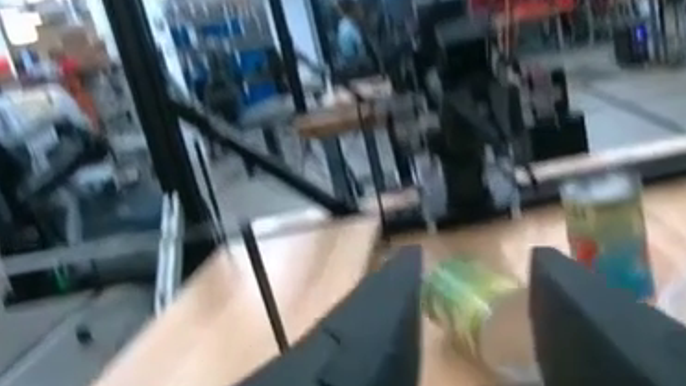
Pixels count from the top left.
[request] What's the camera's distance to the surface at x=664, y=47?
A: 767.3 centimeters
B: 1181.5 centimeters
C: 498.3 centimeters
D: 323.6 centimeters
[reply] C
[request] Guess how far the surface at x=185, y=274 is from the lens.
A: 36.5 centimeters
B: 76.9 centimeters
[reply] B
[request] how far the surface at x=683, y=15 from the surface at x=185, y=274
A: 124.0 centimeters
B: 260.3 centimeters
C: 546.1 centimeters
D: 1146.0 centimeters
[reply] C
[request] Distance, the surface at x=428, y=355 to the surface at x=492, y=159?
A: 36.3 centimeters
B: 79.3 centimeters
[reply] A
